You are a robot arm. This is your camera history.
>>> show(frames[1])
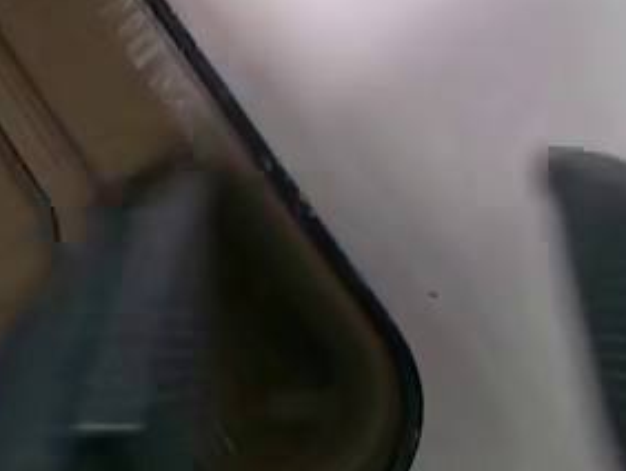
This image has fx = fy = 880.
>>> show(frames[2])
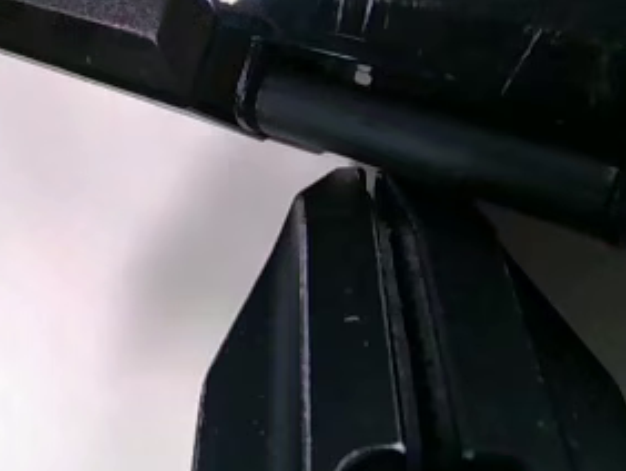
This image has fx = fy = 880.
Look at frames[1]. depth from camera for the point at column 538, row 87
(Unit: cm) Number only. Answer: 11.4
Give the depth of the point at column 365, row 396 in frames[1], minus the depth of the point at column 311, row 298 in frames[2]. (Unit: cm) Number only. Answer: 2.8
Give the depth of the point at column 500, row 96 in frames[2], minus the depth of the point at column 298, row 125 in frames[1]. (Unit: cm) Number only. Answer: -3.8
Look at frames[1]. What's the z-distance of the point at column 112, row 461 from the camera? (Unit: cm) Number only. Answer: 6.5
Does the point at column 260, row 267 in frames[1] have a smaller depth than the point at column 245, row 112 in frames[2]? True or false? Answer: false
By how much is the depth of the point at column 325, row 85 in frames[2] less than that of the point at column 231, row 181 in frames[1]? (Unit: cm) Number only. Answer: 2.8
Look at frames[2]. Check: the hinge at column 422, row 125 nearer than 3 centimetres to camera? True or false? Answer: false
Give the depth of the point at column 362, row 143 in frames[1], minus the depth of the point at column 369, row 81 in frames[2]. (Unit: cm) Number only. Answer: 3.3
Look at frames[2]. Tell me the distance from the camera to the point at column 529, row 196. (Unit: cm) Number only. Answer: 7.0
